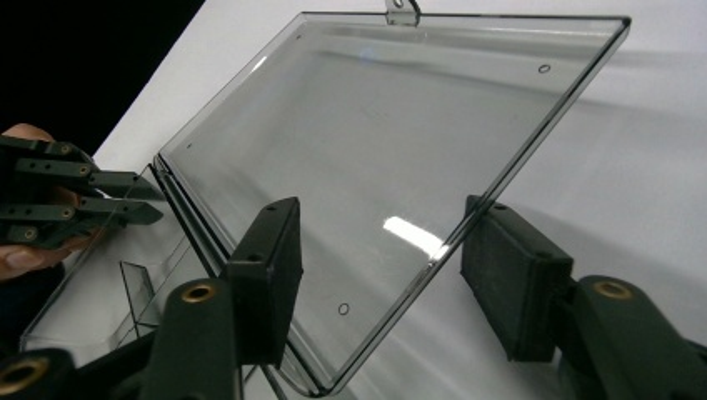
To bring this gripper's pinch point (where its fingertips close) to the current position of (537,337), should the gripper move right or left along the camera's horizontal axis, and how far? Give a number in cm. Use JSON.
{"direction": "right", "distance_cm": 2.8}

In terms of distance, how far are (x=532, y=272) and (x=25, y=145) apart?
29.7 centimetres

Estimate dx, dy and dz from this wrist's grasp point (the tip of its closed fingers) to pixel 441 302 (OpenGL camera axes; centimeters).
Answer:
(2.0, -2.5, -0.6)

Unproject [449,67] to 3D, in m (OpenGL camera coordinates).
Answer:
(0.044, 0.061, -0.165)

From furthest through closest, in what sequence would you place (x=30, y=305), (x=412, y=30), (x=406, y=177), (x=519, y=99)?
(x=30, y=305) > (x=412, y=30) > (x=406, y=177) > (x=519, y=99)

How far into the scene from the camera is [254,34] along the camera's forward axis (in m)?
0.330

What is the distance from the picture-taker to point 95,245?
20.5 cm

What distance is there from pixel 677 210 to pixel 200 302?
11.9 centimetres

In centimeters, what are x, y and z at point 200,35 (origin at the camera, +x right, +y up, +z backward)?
(-17.8, 19.5, -42.3)

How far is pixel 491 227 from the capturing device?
0.083m

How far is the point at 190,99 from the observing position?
35.1 cm

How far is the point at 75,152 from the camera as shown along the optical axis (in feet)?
0.799

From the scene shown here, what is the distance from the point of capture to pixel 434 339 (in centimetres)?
11.8

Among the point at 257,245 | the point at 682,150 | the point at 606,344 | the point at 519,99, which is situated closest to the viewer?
the point at 606,344

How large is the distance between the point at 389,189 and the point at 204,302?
9.7cm

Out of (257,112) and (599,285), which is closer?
(599,285)

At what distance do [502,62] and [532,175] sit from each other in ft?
0.171

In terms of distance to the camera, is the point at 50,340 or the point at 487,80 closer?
the point at 487,80

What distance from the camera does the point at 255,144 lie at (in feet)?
0.771

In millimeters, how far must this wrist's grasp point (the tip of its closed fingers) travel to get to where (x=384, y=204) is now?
32

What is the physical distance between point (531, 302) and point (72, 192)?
28.7cm

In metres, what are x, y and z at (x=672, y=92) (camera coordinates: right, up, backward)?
(0.098, 0.033, -0.110)

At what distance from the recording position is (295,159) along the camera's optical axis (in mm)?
200

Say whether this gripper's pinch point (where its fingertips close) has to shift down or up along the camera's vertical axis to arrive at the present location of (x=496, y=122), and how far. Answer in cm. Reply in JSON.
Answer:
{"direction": "up", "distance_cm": 3.6}

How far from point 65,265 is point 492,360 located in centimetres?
39.7

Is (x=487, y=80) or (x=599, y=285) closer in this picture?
(x=599, y=285)

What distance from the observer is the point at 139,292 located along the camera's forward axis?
20.0 cm
